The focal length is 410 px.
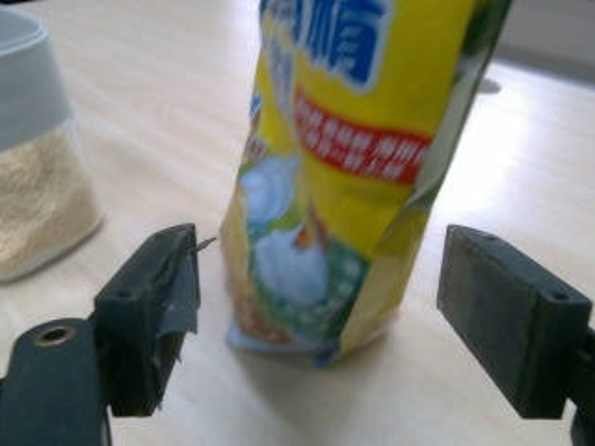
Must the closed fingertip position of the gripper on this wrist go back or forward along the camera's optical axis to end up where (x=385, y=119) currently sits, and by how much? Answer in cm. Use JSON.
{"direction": "back", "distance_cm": 3.4}

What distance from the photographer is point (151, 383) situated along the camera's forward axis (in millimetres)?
69

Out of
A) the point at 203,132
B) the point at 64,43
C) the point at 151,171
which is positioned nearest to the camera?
the point at 151,171

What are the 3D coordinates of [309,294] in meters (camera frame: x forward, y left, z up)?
(0.122, -0.003, -0.021)

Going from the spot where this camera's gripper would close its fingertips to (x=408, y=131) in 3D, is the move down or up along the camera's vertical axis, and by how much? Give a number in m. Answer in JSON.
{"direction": "up", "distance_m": 0.024}

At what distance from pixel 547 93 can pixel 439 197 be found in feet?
0.759

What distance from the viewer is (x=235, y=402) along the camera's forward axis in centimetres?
15.6

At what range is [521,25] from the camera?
1.404 meters

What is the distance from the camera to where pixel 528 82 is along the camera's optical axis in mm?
420

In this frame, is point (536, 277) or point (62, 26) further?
point (62, 26)

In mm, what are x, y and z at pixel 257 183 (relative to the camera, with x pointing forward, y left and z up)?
(151, 15, 15)

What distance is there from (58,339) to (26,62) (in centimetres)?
13.7

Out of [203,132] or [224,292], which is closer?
[224,292]

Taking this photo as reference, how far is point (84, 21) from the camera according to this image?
19.18 inches

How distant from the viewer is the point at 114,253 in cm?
21.0

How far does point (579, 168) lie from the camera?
0.303 metres

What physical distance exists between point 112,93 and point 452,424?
349 mm

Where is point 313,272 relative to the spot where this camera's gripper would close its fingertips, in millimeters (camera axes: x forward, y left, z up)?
(7, 0, -8)

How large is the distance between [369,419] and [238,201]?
98mm

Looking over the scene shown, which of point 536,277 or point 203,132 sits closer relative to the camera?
point 536,277

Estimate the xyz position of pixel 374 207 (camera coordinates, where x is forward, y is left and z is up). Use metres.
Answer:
(0.090, -0.017, 0.004)

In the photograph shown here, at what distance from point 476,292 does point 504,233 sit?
176 millimetres

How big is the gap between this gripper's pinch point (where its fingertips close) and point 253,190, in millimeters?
48

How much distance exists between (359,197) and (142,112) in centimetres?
28.7

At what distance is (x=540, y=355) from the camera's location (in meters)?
0.071

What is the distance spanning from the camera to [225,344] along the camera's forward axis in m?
0.175

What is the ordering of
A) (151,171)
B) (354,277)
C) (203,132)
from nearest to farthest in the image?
(354,277), (151,171), (203,132)
